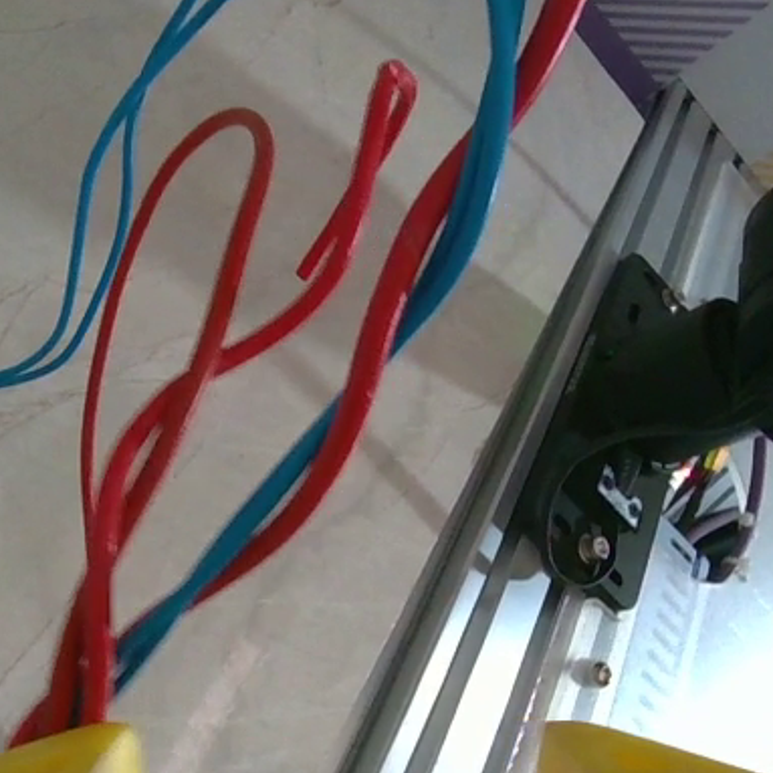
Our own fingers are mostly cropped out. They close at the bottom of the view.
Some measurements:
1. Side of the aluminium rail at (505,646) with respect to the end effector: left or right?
right
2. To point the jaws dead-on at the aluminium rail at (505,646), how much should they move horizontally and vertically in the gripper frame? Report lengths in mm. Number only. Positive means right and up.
[66, -122]
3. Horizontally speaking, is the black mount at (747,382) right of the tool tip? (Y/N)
Y.
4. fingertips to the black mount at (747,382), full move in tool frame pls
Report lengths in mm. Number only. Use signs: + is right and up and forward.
[157, -30, 212]
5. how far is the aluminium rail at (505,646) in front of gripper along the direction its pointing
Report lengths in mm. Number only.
173
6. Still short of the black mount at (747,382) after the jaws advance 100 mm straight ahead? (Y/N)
Y.
